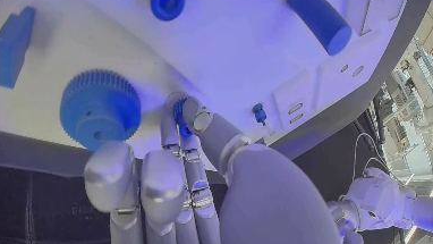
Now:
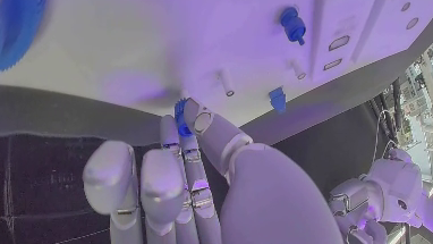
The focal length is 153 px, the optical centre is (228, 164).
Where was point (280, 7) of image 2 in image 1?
[251, 105]
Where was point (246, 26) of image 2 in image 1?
[233, 118]
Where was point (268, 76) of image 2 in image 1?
[251, 135]
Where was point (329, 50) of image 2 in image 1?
[290, 113]
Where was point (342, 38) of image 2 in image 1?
[297, 104]
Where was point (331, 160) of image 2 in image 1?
[322, 182]
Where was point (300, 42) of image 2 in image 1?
[264, 123]
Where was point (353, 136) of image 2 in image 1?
[340, 157]
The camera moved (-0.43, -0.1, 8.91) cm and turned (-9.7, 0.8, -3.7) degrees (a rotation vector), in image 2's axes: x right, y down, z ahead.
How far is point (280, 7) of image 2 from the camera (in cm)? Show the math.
In image 1: (251, 105)
Lens distortion: too large to triangulate
Depth ~ 7.7 cm
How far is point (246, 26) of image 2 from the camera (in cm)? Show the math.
In image 1: (233, 118)
Lens distortion: too large to triangulate
Depth ~ 8.7 cm
